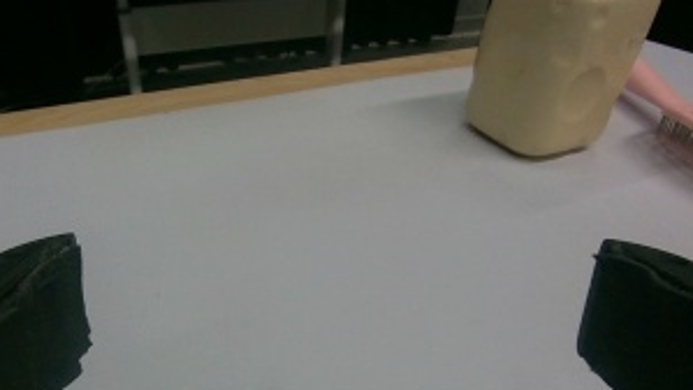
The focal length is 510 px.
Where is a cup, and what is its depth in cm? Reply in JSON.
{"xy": [569, 17], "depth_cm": 30.3}
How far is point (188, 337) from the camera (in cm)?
22.6
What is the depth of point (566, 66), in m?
0.318
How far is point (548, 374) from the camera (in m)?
0.215
